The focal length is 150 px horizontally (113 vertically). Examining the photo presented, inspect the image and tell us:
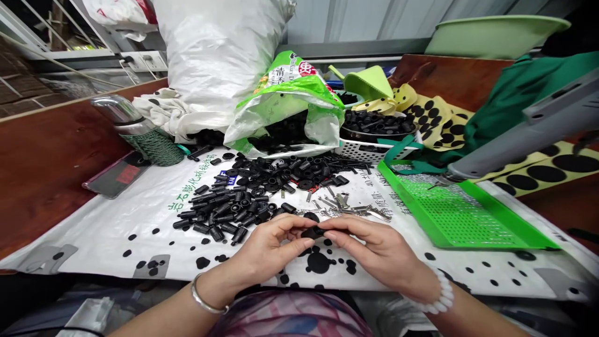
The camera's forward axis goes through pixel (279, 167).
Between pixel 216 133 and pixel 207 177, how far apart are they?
200 millimetres

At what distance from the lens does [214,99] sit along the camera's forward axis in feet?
1.39

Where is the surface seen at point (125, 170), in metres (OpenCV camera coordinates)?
(-0.394, 0.011, 0.373)

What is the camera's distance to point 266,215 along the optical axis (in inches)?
10.95

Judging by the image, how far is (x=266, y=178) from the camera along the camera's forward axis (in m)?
0.36

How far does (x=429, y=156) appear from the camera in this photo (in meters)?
0.37

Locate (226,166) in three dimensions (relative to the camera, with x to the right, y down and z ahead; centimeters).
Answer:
(-15.8, -0.3, 43.9)

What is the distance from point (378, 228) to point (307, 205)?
0.16 metres

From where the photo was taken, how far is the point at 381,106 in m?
0.50

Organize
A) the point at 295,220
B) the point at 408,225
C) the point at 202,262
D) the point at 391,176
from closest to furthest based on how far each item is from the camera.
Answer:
1. the point at 295,220
2. the point at 202,262
3. the point at 408,225
4. the point at 391,176

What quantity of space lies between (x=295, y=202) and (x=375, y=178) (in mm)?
224

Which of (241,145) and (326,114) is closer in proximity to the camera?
(326,114)

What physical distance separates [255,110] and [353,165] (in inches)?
12.32

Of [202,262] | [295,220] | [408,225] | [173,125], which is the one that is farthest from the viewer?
[173,125]

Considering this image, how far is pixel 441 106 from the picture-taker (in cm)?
37.6

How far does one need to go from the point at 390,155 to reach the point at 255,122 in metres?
0.33

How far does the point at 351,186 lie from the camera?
35.4 cm

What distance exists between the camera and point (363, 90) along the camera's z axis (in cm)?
61.6

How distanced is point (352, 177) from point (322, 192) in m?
0.11

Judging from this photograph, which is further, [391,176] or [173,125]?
[173,125]

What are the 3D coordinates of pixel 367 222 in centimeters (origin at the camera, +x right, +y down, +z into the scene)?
(10.5, 8.6, 17.1)

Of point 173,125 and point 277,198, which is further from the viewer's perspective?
point 173,125

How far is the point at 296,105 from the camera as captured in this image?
0.34 m
